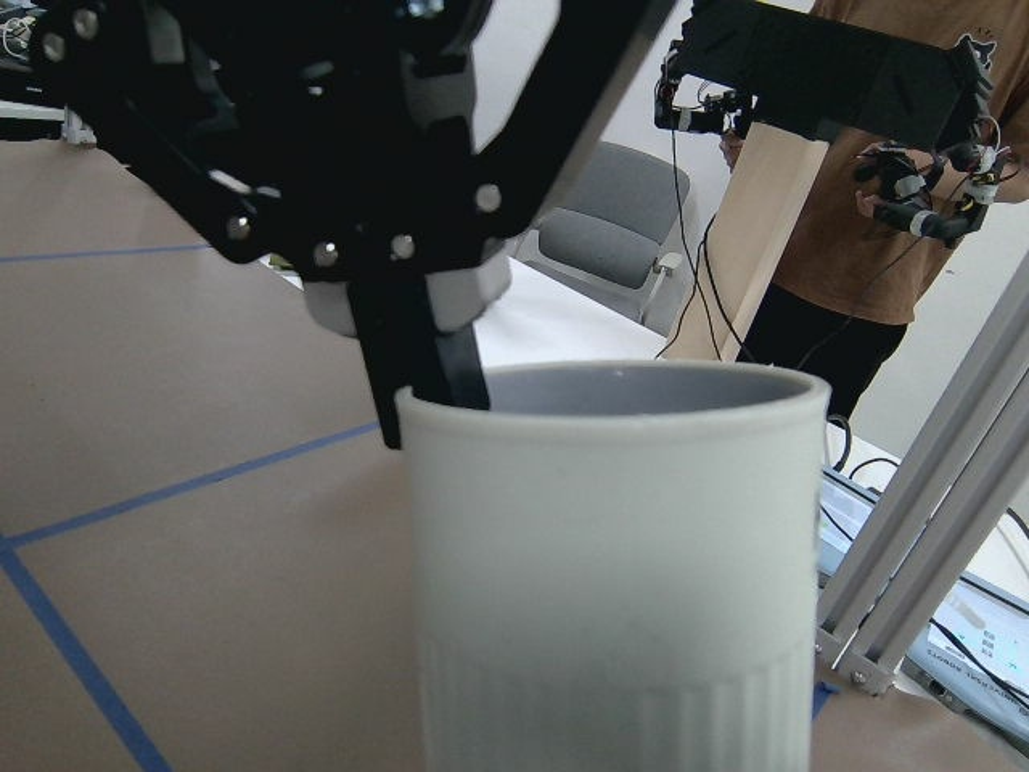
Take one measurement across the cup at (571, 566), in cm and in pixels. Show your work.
True span ~ 8.8 cm
Edges: (415, 566), (814, 566)
Span in pixels = 814 - 415 = 399 px
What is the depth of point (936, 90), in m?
0.95
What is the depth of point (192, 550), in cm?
47.0
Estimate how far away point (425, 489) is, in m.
0.16
